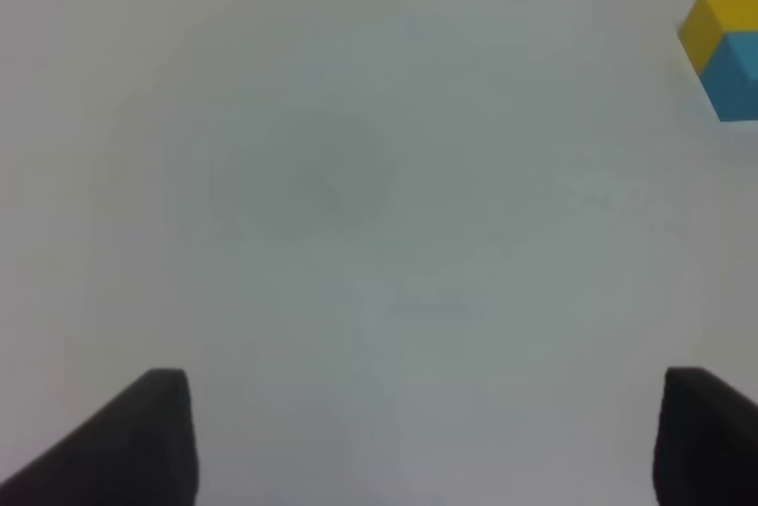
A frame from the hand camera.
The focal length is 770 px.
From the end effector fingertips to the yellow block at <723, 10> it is 436 millimetres.
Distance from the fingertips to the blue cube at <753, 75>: 397 millimetres.
